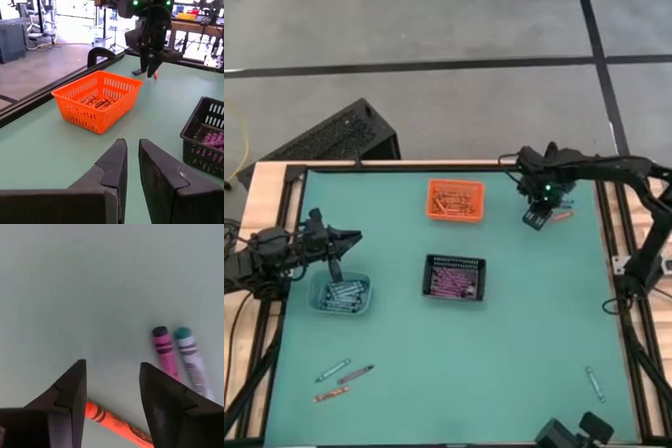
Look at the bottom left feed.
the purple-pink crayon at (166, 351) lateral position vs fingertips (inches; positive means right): 1.3
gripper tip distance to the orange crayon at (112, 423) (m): 0.049
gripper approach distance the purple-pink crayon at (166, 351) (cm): 1.9
